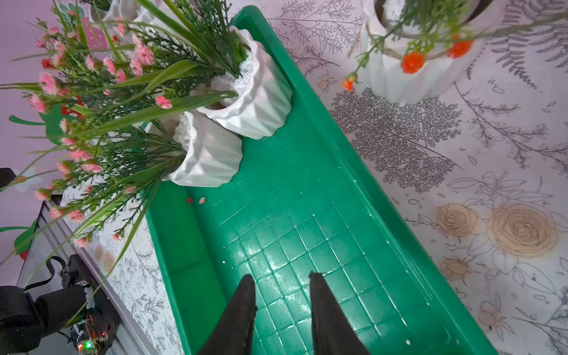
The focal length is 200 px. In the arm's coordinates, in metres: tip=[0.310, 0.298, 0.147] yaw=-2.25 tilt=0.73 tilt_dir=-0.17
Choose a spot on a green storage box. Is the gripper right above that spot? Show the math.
Green storage box: at (302, 213)
Going straight down, the gripper lands at: (331, 244)
Gap right in the image ≈ -0.031 m
Gap up in the image ≈ 0.030 m
Image right, in the arm's axes = (cos(yaw), sin(yaw)) = (cos(-2.25), sin(-2.25)) = (-0.628, -0.778)
Image up, in the arm's axes = (-sin(yaw), cos(yaw)) = (0.778, -0.628)
Move = gap right · image right + gap up · image up = -0.031 · (-0.628, -0.778) + 0.030 · (0.778, -0.628) = (0.043, 0.005) m
Target = tip + move = (0.310, 0.298) + (0.043, 0.005) = (0.353, 0.303) m
Length of the move = √(0.043² + 0.005²) = 0.043 m
Lined up (within 0.02 m)? 0.043 ≥ 0.02, so no
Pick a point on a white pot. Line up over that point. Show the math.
White pot: at (395, 85)
Going straight down, the gripper lands at: (331, 244)
Gap right in the image ≈ 0.066 m
Gap up in the image ≈ 0.133 m
Image right, in the arm's axes = (cos(yaw), sin(yaw)) = (cos(-2.25), sin(-2.25)) = (-0.628, -0.778)
Image up, in the arm's axes = (-sin(yaw), cos(yaw)) = (0.778, -0.628)
Move = gap right · image right + gap up · image up = 0.066 · (-0.628, -0.778) + 0.133 · (0.778, -0.628) = (0.062, -0.135) m
Target = tip + move = (0.310, 0.298) + (0.062, -0.135) = (0.372, 0.163) m
Length of the move = √(0.062² + (-0.135)²) = 0.149 m
Already lined up (within 0.02 m)? 0.149 ≥ 0.02, so no
